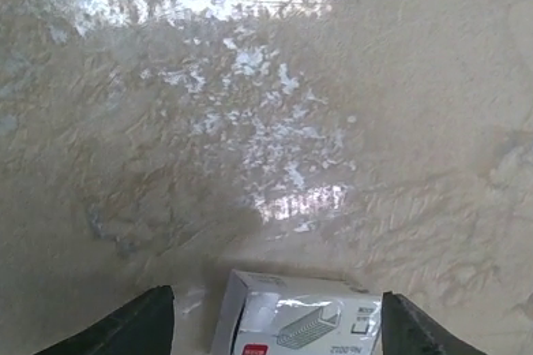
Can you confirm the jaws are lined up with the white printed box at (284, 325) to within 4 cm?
yes
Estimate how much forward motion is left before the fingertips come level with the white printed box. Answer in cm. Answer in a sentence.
The approach-axis offset between the TCP and the white printed box is 0.6 cm.
